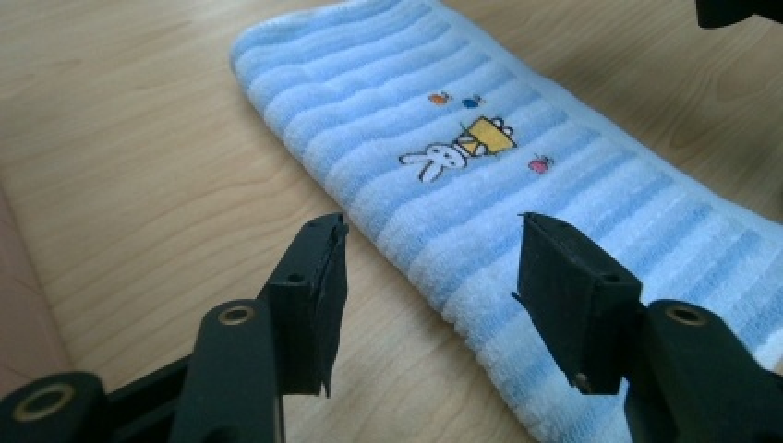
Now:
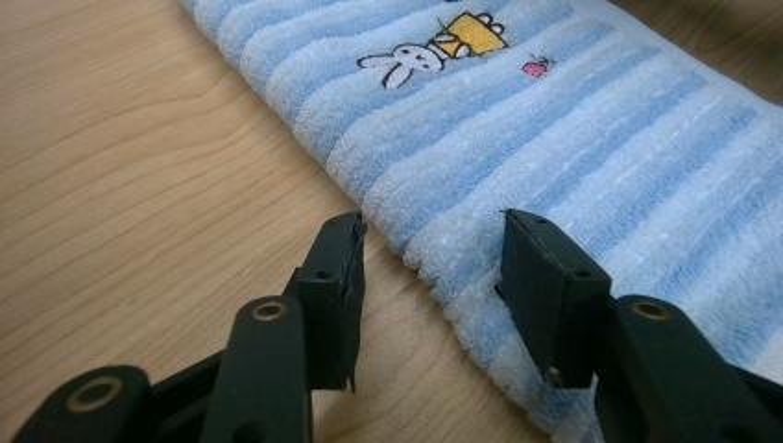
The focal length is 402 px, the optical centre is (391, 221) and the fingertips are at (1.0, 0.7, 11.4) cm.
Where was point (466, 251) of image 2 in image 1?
[490, 308]
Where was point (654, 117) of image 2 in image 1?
[633, 209]
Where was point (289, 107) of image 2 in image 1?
[345, 195]
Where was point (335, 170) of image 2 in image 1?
[384, 246]
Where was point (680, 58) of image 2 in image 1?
[652, 160]
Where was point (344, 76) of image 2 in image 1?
[389, 171]
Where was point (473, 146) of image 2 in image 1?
[494, 229]
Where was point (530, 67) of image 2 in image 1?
[535, 164]
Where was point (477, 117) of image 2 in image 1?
[495, 206]
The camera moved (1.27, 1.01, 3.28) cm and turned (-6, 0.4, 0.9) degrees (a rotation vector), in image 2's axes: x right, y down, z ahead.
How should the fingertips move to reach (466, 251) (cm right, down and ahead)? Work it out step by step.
Match in image 1: (490, 308)
Lens distortion: small
Corrected for the turn = (490, 308) rotated by (6, -0.4, -0.9) degrees = (486, 263)
Parallax in x = 486 - 466 = 20 px
Pixels from centre = 486 - 391 = 95 px
Depth = (focal length * move right - pixels from centre * move ahead) / parallax = (402 * 1.27 - 95 * 3.28) / 20 = (510.54 - 311.6) / 20 = 198.94 / 20 = 9.9 cm
Right of the camera = (x - centre x) * depth / focal length = (466 - 391) * 9.9 / 402 = 1.8 cm
Down from the camera = (y - centre y) * depth / focal length = (251 - 221) * 9.9 / 402 = 0.7 cm
From the fingertips = (right, down, depth) - fingertips = (1.8, 0.7, 9.9) - (1.0, 0.7, 11.4) = (0.8, 0.0, -1.5) cm
Between the fingers? yes
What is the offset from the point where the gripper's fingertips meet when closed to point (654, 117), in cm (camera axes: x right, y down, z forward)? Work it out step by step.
Match in image 1: (633, 209)
Lens distortion: small
Corrected for the turn = (633, 209) rotated by (6, -0.4, -0.9) degrees = (631, 163)
Parallax in y = 163 - 117 = 46 px
Pixels from centre = 163 - 221 = -58 px
Depth = (focal length * move down - pixels from centre * move ahead) / parallax = (402 * 1.01 - (-58) * 3.28) / 46 = (406.02 - (-190.24)) / 46 = 596.26 / 46 = 13.0 cm
Right of the camera = (x - centre x) * depth / focal length = (654 - 391) * 13.0 / 402 = 8.5 cm
Down from the camera = (y - centre y) * depth / focal length = (117 - 221) * 13.0 / 402 = -3.4 cm
From the fingertips = (right, down, depth) - fingertips = (8.5, -3.4, 13.0) - (1.0, 0.7, 11.4) = (7.5, -4.1, 1.6) cm
Between the fingers? no
